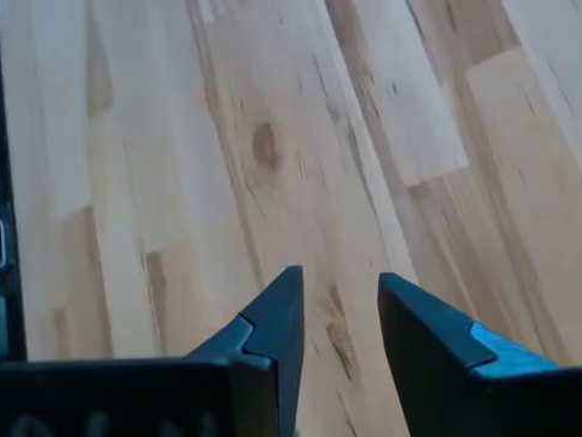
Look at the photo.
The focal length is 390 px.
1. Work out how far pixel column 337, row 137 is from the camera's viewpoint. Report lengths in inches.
9.1 in
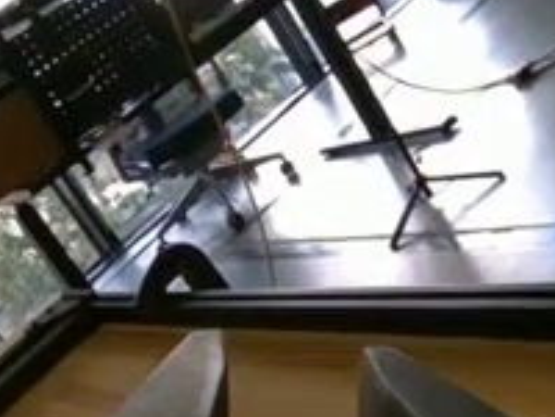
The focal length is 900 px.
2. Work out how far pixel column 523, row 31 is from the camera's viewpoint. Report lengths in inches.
151.5 in
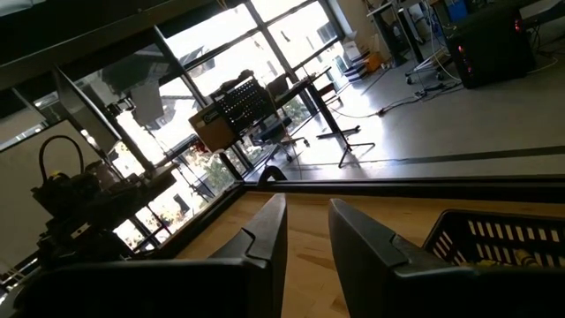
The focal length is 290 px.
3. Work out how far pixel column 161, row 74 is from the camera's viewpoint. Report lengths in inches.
147.4 in
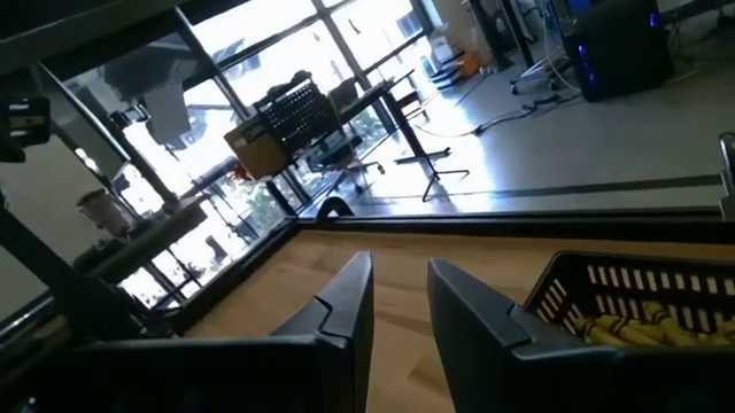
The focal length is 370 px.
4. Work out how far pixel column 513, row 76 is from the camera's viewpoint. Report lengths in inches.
161.1 in
